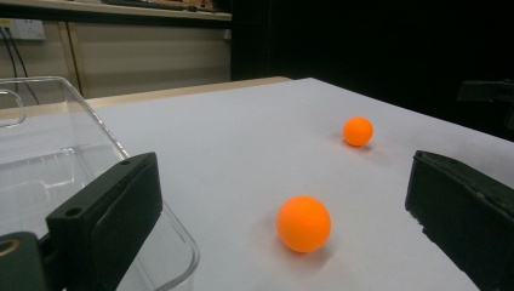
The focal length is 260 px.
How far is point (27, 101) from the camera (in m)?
0.237
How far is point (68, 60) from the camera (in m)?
1.223
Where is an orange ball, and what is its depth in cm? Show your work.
Position in the image: (304, 216)
Edges: (303, 195), (303, 251)
Span in the image = 251 − 195 = 56 px
Physical span ≈ 3.8 cm
Distance = focal length × physical span / span in the image = 260 × 3.8 / 56 = 17.6 cm
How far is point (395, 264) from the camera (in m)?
0.197
